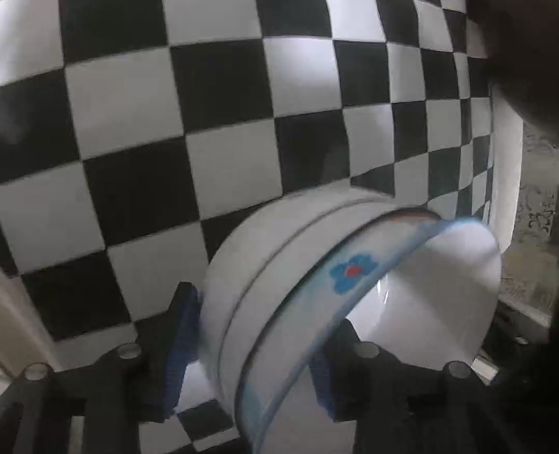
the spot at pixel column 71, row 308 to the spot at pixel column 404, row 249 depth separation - 41 millimeters
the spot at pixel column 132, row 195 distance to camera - 120 millimeters
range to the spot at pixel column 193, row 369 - 160 millimeters
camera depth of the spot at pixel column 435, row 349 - 142 millimeters
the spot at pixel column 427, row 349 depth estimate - 143 millimeters
